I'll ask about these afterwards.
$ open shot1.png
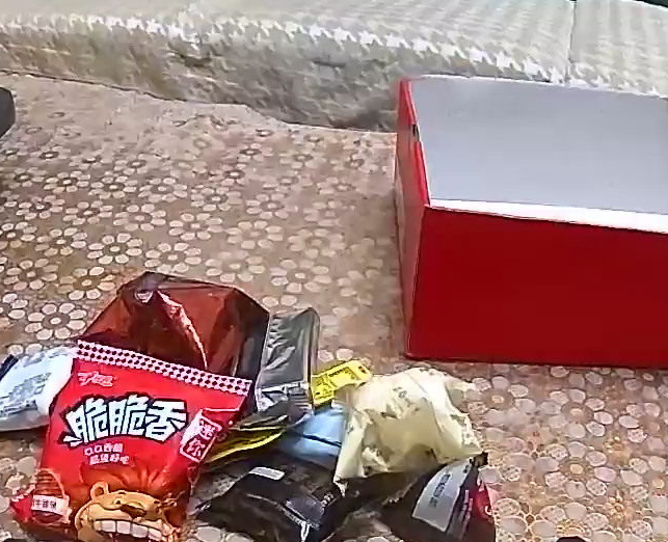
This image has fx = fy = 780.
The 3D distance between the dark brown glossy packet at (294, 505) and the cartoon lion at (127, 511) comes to three inches.
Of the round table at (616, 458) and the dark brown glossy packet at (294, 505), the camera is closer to the dark brown glossy packet.
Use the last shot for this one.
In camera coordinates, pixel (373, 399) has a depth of fourteen inches.
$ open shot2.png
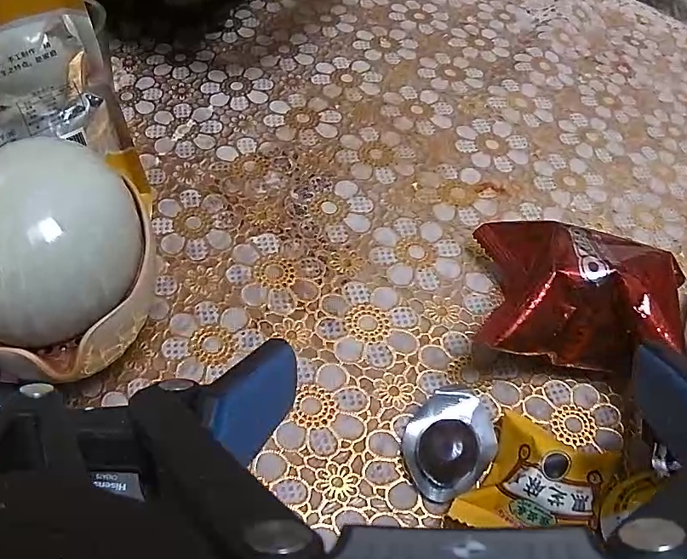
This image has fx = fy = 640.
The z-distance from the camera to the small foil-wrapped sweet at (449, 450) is nine inches.
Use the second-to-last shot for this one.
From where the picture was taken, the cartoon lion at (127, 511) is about thirteen inches away.
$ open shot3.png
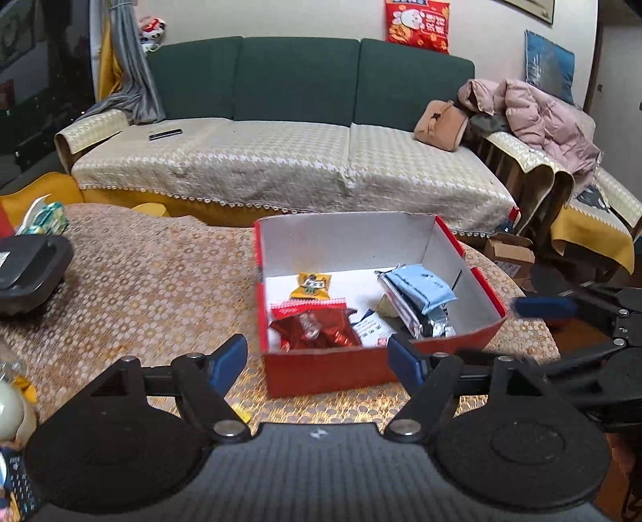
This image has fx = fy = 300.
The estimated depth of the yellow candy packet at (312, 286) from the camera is seventeen inches.
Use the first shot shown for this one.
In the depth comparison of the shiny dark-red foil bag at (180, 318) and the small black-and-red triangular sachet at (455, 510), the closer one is the small black-and-red triangular sachet.
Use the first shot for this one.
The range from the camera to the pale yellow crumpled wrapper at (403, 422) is fourteen inches.
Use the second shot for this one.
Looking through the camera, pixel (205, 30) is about fifteen inches away.
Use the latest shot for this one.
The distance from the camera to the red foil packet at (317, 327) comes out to twelve inches.
